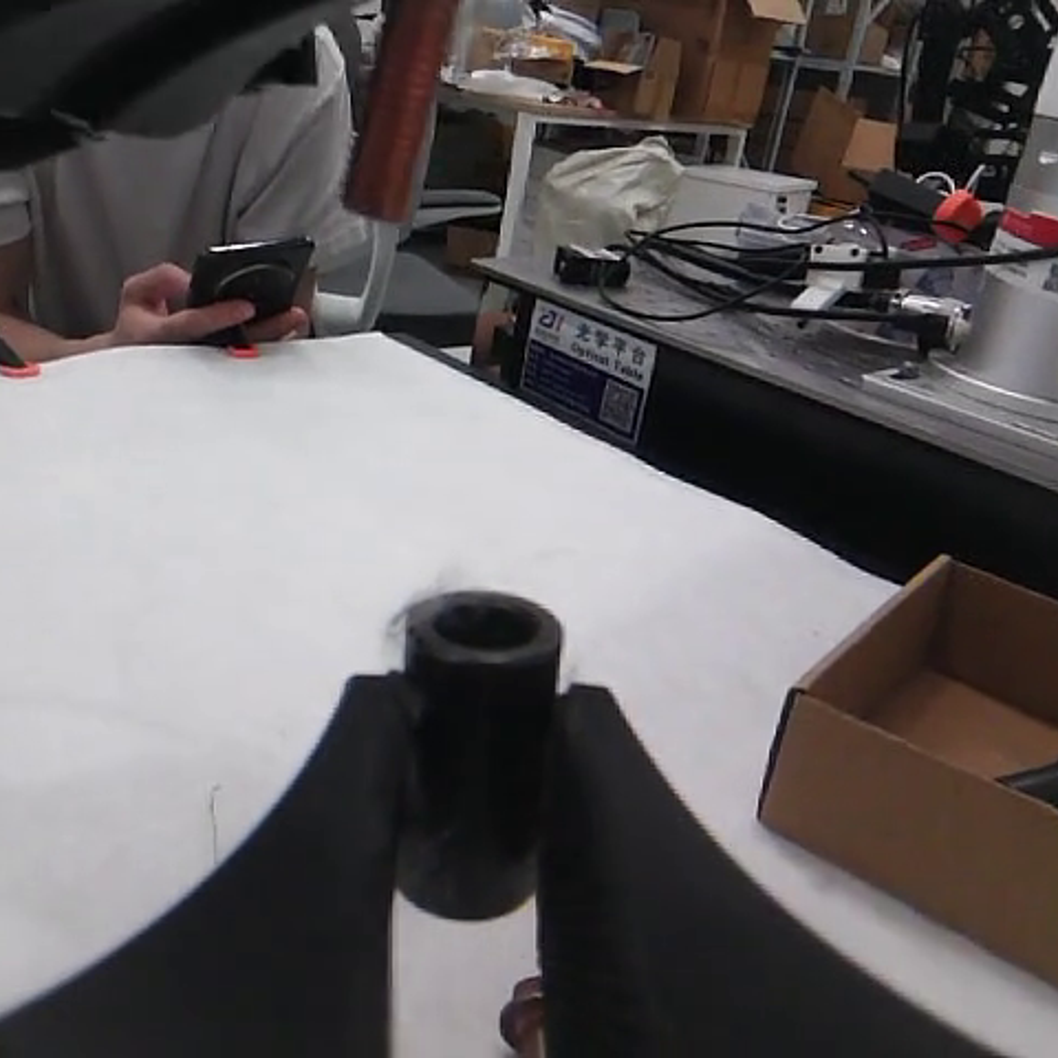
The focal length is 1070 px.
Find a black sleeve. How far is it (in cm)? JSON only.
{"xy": [481, 761], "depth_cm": 11.2}
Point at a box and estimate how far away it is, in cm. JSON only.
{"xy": [887, 772], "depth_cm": 31.2}
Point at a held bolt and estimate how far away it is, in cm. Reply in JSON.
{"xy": [402, 98], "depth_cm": 12.9}
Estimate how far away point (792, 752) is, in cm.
32.9
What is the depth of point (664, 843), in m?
0.09
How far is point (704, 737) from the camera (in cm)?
38.2
